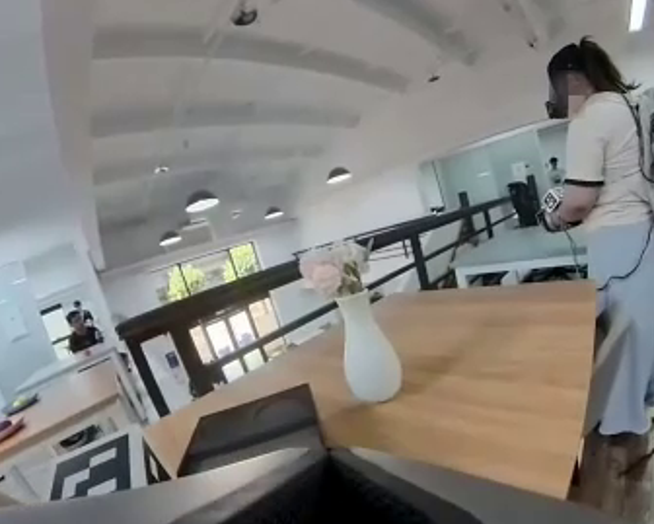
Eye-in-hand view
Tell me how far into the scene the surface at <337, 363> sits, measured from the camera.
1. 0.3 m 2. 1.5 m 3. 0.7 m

3.

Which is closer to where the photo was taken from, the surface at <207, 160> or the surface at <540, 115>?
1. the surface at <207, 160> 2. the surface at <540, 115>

2.

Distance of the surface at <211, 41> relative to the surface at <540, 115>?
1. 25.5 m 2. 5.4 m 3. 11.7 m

2.

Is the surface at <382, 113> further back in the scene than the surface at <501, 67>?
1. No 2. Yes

2.

